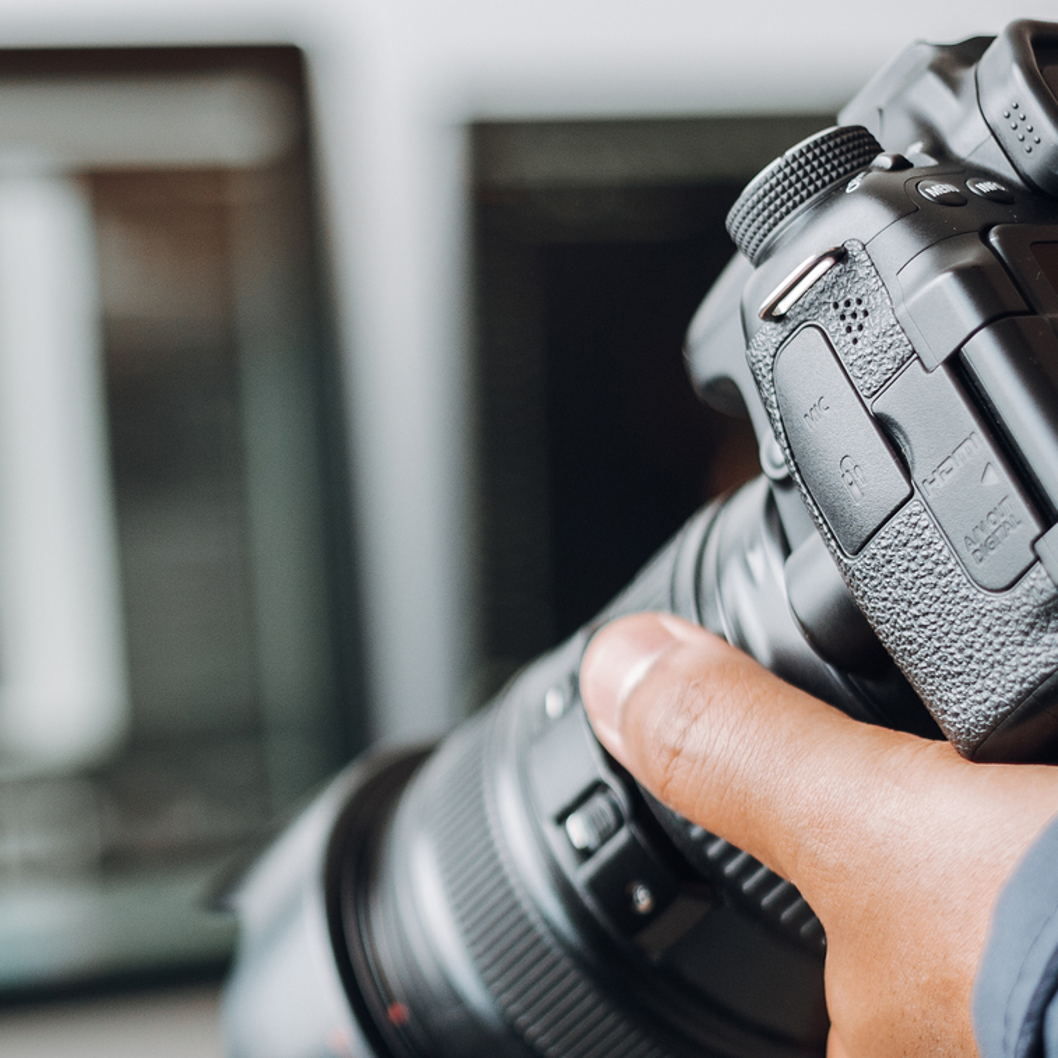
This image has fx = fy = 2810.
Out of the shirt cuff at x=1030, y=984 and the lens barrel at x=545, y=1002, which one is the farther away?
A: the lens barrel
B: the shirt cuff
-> A
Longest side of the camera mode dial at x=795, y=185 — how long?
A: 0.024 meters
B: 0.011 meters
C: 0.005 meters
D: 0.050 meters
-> A
